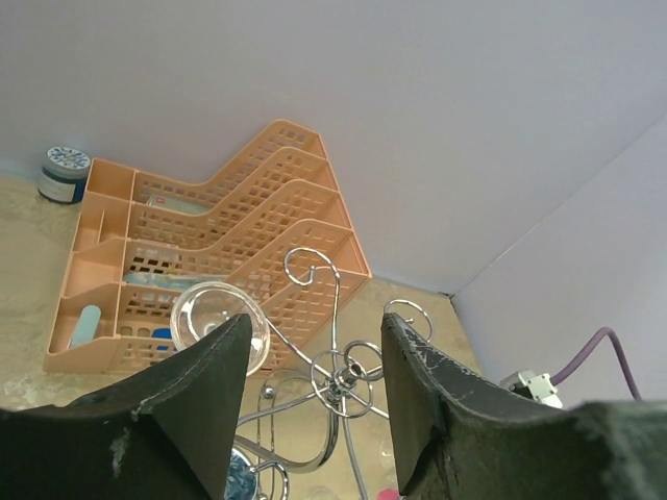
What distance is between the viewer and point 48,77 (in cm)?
57.4

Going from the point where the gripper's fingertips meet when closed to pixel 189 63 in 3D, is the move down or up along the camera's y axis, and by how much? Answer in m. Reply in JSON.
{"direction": "up", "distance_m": 0.307}

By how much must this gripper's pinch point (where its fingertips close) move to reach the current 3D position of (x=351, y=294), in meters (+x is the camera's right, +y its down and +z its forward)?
(0.025, 0.028, 0.378)

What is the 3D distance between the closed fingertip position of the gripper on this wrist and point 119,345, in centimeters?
43.0

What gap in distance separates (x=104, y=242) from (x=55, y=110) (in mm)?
227

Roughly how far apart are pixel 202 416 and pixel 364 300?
0.84 meters

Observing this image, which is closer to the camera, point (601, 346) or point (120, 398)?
point (120, 398)

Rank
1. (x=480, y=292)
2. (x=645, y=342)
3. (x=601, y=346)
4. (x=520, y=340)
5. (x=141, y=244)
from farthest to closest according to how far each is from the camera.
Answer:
(x=480, y=292)
(x=520, y=340)
(x=601, y=346)
(x=645, y=342)
(x=141, y=244)

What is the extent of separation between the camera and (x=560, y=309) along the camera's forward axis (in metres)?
0.90

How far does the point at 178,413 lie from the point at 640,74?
0.97 m

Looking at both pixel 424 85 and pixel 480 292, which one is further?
pixel 480 292

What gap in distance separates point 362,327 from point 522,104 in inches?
21.10

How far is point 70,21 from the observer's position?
531 millimetres

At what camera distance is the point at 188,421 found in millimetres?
82

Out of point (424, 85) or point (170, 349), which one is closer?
point (170, 349)

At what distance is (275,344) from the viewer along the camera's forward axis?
1.905 ft

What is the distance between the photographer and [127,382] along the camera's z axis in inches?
3.28

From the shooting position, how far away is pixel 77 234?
0.59 meters

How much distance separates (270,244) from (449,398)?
1.565 ft

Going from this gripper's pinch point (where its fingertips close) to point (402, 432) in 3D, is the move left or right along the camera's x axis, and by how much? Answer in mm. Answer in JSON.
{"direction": "right", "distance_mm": 24}

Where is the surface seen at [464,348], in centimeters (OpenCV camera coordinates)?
(31.3, 23.7, 100.9)

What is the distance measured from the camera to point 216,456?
10.1 cm

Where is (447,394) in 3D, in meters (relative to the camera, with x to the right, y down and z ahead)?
(0.020, 0.026, 0.075)

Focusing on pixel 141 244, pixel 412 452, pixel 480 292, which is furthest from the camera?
pixel 480 292

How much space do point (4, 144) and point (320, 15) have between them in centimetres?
53.0

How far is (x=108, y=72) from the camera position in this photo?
1.913 feet

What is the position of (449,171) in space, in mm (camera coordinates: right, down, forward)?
(229, -170, 836)
